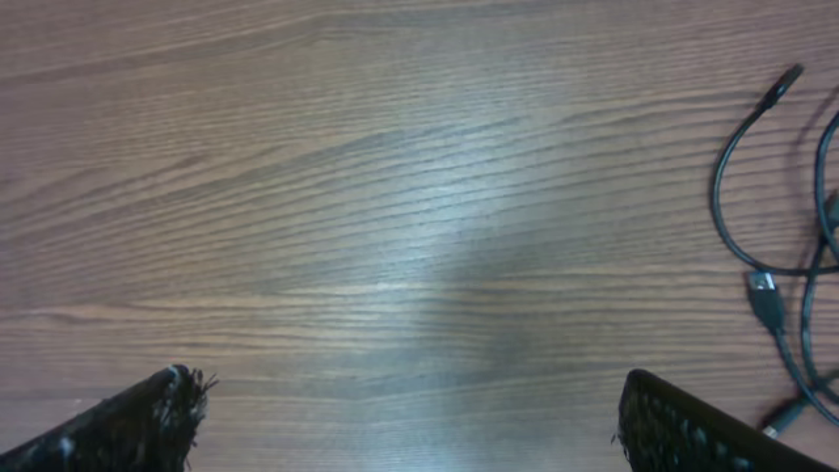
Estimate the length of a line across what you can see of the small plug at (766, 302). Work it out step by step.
True span ≈ 4.7 cm
Edge pixels: (756, 271), (776, 332)
Span in pixels = √((776 - 756)² + (332 - 271)²) = 64 px
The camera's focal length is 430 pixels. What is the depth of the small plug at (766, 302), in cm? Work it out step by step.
Depth = focal length · true span / span in pixels = 430 · 4.7 / 64 = 31.6 cm
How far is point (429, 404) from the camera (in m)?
0.333
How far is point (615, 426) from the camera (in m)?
0.316
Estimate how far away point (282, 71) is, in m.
0.349
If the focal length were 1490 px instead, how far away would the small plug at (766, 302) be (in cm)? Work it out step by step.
Depth = focal length · true span / span in pixels = 1490 · 4.7 / 64 = 109.4 cm
